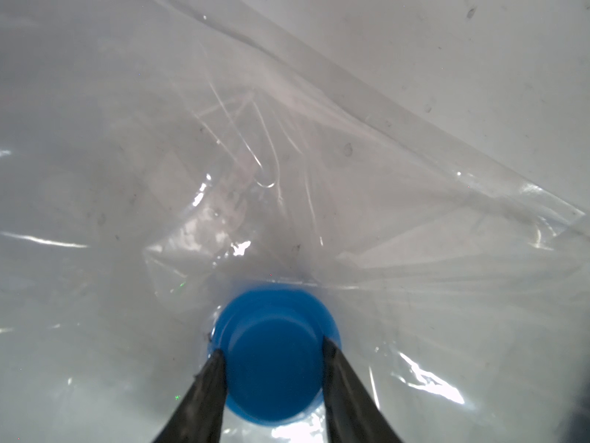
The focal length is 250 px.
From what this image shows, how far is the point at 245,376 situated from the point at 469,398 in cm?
11.1

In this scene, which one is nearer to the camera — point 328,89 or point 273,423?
point 273,423

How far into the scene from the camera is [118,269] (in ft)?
0.306

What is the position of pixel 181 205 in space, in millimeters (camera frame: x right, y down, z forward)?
(-47, -6, 99)

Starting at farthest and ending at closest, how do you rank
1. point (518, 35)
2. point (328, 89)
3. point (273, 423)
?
point (518, 35), point (328, 89), point (273, 423)

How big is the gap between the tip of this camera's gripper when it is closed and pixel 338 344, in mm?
30

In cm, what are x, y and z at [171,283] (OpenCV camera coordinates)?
(-5.1, 2.4, 9.8)

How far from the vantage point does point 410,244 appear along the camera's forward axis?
4.75 inches

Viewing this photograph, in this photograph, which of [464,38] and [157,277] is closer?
[157,277]

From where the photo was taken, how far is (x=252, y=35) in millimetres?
105

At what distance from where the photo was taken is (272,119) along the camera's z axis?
0.107m

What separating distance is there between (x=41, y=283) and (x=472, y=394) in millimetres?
193

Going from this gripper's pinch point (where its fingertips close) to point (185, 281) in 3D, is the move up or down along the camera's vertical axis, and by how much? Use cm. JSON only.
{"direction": "up", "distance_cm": 2.5}

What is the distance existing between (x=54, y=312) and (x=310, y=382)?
0.100 meters

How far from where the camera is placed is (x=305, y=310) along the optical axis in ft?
0.336

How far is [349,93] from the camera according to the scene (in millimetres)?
115

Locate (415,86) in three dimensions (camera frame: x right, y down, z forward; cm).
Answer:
(5.7, -6.0, 12.2)

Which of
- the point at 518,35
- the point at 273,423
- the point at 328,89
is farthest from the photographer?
the point at 518,35

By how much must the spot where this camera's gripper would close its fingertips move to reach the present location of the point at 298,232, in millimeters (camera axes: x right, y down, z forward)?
(10, -44, 13)

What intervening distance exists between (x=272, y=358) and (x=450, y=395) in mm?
94

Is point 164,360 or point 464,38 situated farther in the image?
point 464,38

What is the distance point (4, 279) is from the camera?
0.085 metres

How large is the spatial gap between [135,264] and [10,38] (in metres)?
0.095

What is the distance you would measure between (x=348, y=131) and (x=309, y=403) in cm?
10.3

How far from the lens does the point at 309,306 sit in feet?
0.344

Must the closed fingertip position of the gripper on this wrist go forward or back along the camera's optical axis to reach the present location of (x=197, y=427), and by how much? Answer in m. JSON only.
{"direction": "back", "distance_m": 0.036}

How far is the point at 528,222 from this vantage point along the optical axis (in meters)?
0.135
